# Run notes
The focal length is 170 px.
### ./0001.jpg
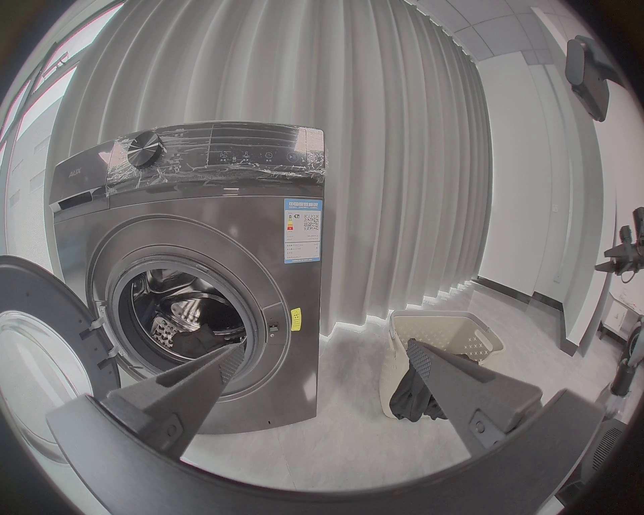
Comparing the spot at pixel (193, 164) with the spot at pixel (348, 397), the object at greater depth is the spot at pixel (348, 397).
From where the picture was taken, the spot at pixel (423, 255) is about 1144 mm away.
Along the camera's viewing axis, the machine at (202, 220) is 235 mm out.
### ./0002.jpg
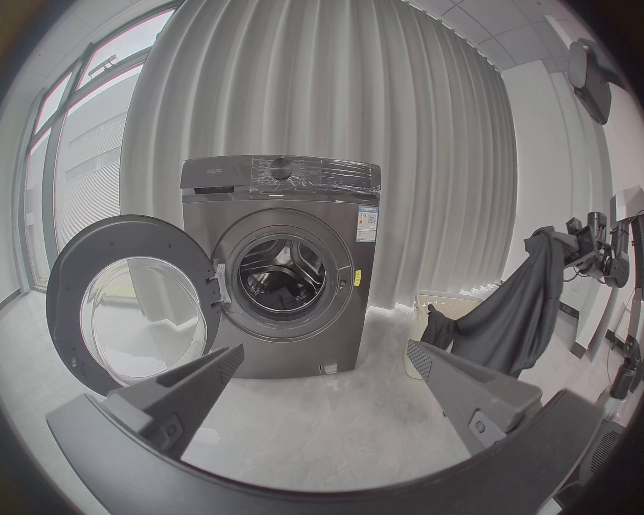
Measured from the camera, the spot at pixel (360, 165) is 470 mm away.
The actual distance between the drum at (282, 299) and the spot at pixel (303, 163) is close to 489 mm.
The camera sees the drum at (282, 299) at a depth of 664 mm.
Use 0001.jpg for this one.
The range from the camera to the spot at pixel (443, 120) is 919 mm.
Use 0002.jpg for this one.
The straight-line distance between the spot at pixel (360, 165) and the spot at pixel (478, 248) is 1606 mm.
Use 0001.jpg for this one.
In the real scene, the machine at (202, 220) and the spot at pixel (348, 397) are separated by 772 mm, point to point.
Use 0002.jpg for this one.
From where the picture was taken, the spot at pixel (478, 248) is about 1299 mm away.
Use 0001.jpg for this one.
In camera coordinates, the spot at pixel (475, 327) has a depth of 513 mm.
